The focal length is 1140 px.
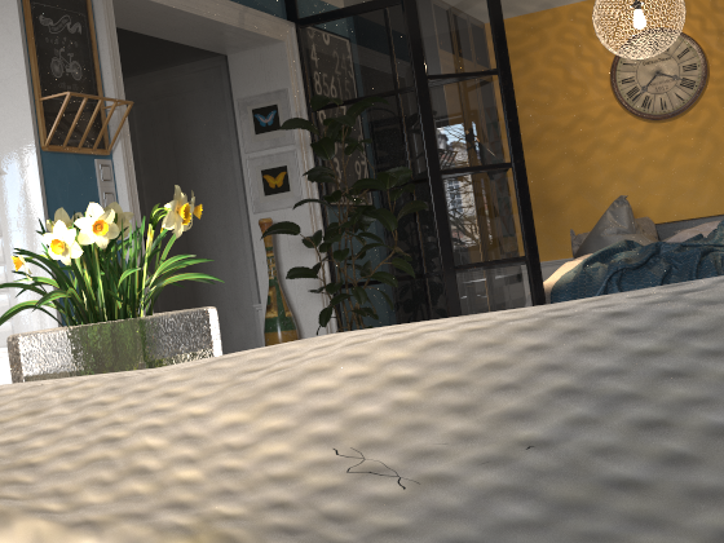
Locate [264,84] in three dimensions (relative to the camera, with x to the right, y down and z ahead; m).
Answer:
(-0.62, -1.19, 7.25)

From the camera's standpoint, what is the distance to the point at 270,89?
285 inches

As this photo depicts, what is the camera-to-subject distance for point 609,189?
9278 mm

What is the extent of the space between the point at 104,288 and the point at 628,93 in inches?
318

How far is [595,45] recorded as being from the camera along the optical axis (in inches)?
365

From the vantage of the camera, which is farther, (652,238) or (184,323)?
(652,238)

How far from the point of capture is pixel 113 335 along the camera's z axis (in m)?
1.48

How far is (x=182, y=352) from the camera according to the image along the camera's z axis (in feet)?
5.10

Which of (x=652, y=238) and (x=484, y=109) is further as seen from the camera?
(x=652, y=238)

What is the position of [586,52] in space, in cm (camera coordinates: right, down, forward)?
(180, -176, 928)

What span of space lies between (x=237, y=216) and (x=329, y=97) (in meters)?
1.42

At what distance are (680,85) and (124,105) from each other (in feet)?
16.9

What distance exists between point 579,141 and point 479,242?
9.91 feet

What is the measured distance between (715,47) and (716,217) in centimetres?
131

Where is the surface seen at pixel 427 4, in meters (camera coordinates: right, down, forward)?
(0.38, -1.55, 6.62)

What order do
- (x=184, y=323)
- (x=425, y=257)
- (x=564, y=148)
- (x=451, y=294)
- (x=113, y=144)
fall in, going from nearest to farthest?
(x=184, y=323) → (x=113, y=144) → (x=451, y=294) → (x=425, y=257) → (x=564, y=148)

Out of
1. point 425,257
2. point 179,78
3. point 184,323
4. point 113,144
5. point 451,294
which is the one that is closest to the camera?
point 184,323

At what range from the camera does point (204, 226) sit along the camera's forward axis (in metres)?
7.89

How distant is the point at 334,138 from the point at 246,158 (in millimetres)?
870

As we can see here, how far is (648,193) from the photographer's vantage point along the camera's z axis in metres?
9.17

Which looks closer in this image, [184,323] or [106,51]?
[184,323]

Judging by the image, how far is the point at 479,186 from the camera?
6.69 meters

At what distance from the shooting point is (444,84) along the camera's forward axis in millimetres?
6638
